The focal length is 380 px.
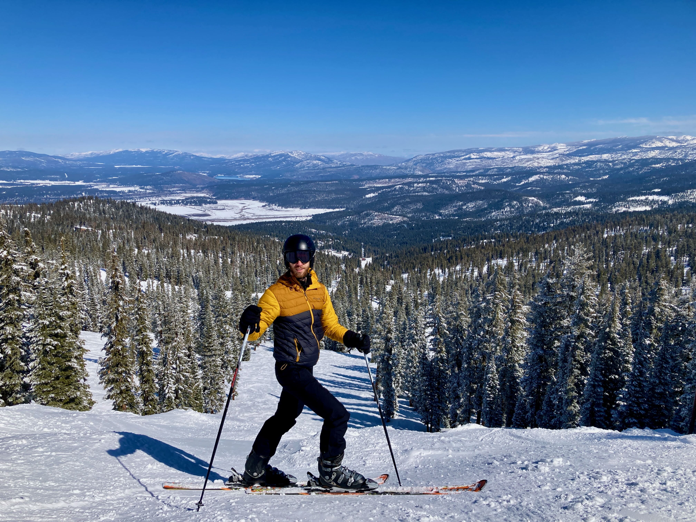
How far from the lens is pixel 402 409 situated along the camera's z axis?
1767 inches

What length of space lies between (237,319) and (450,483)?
180 feet

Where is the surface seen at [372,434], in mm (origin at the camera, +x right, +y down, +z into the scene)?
(682, 4849, 10695)

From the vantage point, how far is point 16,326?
19453mm

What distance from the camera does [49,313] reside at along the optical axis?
66.7 feet

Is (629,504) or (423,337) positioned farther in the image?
(423,337)

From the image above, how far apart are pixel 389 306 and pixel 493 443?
2625 cm

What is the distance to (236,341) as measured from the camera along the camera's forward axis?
50.8 metres

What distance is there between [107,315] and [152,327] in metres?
35.6

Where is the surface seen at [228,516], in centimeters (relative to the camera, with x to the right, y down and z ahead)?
(-152, 324, 486)

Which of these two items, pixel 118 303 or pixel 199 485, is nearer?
pixel 199 485

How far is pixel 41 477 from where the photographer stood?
593 centimetres

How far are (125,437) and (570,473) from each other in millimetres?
8738

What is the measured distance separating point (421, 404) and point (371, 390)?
12.8 m

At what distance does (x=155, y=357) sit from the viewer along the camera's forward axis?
3497 cm

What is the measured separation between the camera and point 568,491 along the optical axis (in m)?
5.44

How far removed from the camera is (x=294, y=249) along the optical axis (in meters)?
5.48

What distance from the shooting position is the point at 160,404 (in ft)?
97.8

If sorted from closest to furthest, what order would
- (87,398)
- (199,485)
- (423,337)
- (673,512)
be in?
1. (673,512)
2. (199,485)
3. (87,398)
4. (423,337)

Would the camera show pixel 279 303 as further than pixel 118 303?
No

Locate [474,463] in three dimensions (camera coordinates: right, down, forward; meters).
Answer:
(2.51, 4.03, 7.61)

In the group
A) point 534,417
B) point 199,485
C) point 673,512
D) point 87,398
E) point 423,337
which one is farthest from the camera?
point 423,337

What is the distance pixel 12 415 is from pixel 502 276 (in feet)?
88.9
